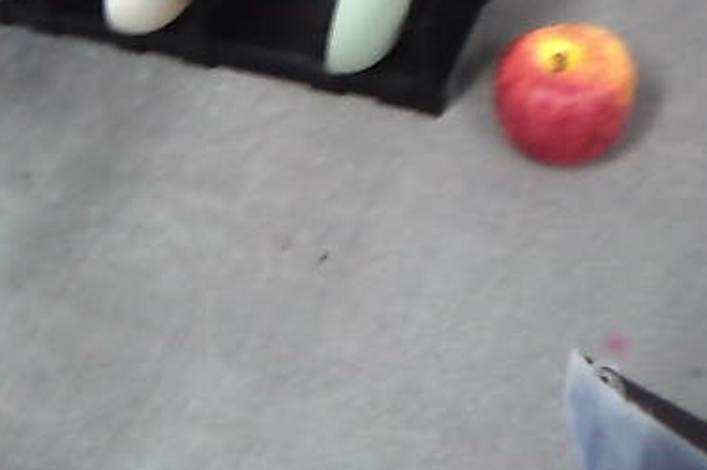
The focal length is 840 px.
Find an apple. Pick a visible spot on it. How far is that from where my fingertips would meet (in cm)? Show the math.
Where the fingertips would meet: pixel (295, 374), depth ≈ 13.4 cm
Apple: pixel (567, 73), depth ≈ 43.4 cm
Ahead = object depth - fingertip depth = 43.4 - 13.4 = 30.0 cm
Right of the fingertips ≈ 13.9 cm
Down from the fingertips ≈ -9.6 cm
Total distance = sqrt(ahead^2 + right^2 + down^2) = sqrt(30.0^2 + 13.9^2 + (-9.6)^2) = 34.4 cm
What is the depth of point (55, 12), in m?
0.612
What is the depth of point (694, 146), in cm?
46.6
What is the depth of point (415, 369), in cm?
42.9
